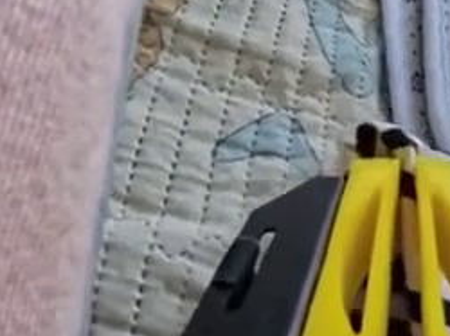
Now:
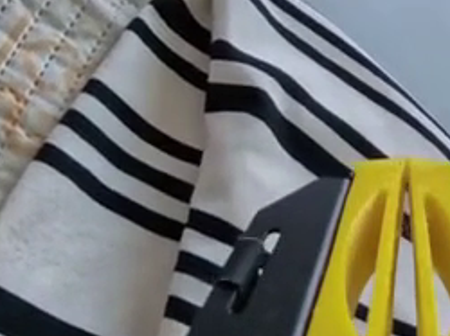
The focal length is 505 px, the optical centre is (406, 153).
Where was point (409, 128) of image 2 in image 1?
out of view
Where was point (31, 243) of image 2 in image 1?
out of view
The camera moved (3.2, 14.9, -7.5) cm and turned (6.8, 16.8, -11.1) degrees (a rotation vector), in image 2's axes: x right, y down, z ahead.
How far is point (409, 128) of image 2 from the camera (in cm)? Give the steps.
In image 1: out of view, so can't triangulate
Depth ≈ 37.8 cm
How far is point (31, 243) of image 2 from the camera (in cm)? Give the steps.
In image 1: out of view, so can't triangulate
Depth ≈ 18.7 cm
